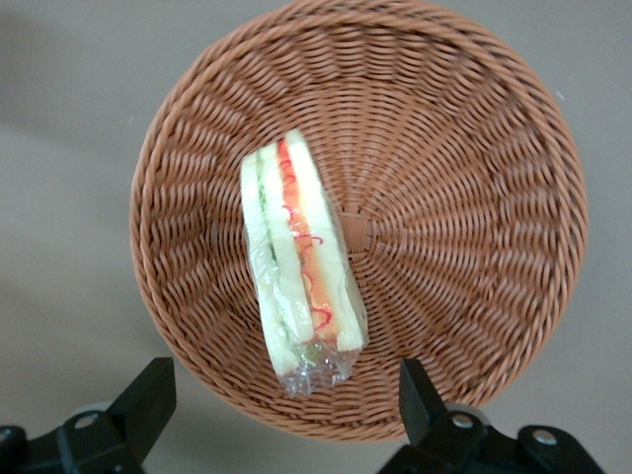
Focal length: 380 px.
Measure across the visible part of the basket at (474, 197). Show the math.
Physical size ~ 28.9 cm
Edges: (129, 220), (587, 220)
Apparent size = 587 - 129 = 458 px
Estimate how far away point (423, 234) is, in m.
0.284
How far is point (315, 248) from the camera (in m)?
0.207
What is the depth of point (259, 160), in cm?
25.2
